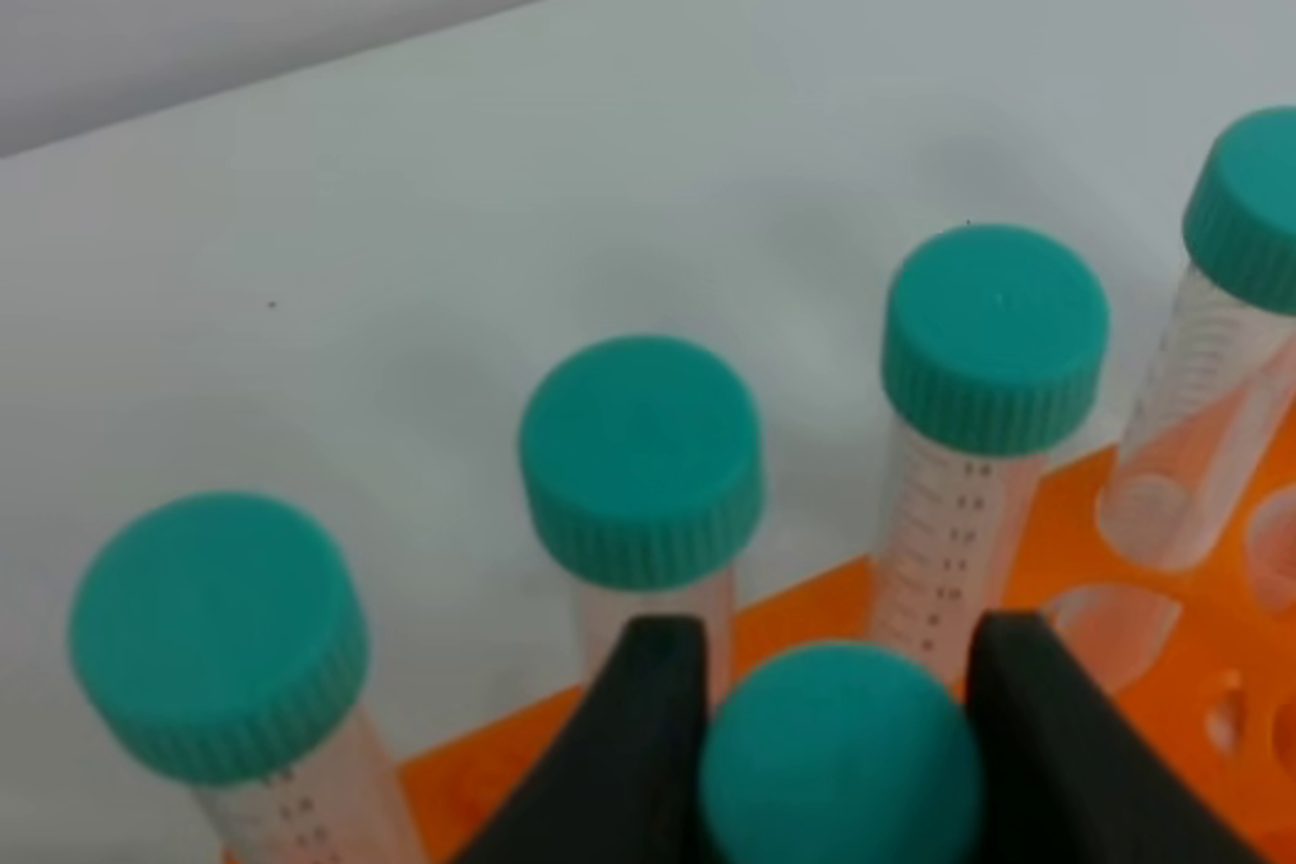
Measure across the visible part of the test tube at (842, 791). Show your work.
Physical span ≈ 2.0 cm
Endpoints: (700, 791), (983, 791)
Span in the image = 983 - 700 = 283 px
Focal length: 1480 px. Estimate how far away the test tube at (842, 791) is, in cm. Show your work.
Distance from the camera = focal length * physical span / span in the image = 1480 * 2.0 / 283 = 10.5 cm
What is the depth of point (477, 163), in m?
0.330
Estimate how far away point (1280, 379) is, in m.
0.173
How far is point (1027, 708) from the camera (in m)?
0.102
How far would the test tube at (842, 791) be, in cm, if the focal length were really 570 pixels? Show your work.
Distance from the camera = focal length * physical span / span in the image = 570 * 2.0 / 283 = 4.0 cm
